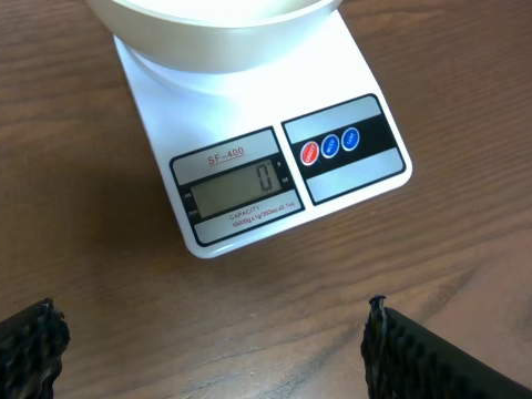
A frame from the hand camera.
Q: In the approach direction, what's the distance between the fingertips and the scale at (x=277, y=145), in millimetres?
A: 143 millimetres.
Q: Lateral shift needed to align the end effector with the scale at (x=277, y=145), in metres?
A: 0.037 metres to the right.
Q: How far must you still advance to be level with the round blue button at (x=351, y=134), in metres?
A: 0.151 metres.
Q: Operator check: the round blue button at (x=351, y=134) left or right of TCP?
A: Right.
